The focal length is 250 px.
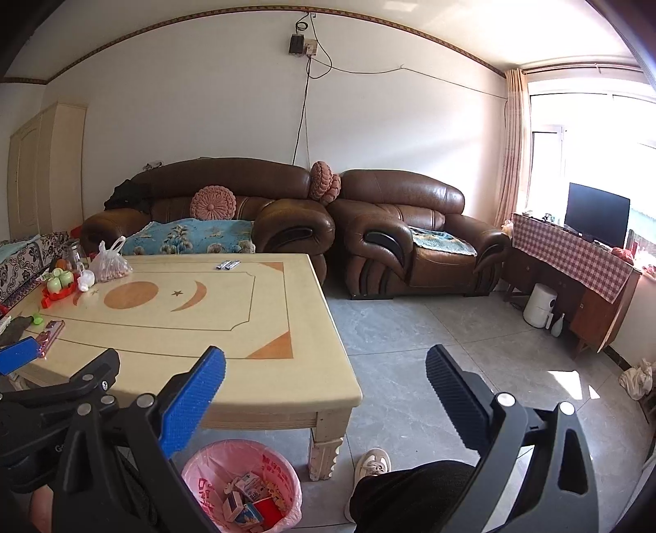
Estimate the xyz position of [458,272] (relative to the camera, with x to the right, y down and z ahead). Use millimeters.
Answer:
(994, -32, 1695)

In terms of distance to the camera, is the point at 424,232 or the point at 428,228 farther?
the point at 428,228

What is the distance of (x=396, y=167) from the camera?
224.6 cm

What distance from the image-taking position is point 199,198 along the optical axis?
1680 millimetres

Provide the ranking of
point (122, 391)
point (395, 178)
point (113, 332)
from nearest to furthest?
point (122, 391), point (113, 332), point (395, 178)

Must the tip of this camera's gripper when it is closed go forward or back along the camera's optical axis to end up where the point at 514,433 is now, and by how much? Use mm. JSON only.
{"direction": "back", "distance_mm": 77}

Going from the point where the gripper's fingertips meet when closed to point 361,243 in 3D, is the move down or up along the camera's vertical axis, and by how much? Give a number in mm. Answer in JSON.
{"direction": "up", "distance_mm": 246}

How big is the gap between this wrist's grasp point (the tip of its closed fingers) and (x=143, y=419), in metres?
0.095

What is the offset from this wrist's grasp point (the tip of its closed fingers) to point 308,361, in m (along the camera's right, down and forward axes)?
(-0.035, 0.137, 0.369)

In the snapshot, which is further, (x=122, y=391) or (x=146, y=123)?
(x=146, y=123)

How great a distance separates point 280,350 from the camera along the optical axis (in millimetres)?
523

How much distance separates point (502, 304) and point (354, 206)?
1556mm

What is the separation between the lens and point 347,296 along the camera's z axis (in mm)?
1778

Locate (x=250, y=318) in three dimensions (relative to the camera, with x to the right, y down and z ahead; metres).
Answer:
(-0.189, 0.106, 0.619)

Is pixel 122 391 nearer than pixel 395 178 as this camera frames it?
Yes

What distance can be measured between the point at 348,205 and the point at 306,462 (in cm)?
164.6

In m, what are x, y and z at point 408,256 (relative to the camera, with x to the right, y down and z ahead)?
(0.569, -0.142, 1.636)

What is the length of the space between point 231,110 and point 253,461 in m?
2.468

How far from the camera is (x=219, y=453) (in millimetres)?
451

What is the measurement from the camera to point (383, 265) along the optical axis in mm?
1651

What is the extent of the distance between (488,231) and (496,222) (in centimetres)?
109.8

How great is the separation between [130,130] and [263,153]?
1.482 metres

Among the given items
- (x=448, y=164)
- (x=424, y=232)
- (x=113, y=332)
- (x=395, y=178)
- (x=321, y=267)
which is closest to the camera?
(x=113, y=332)

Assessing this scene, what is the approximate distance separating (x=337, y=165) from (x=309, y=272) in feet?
5.308

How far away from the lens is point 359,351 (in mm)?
1238

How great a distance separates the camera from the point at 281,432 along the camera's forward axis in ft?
2.517

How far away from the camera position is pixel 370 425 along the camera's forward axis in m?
0.820
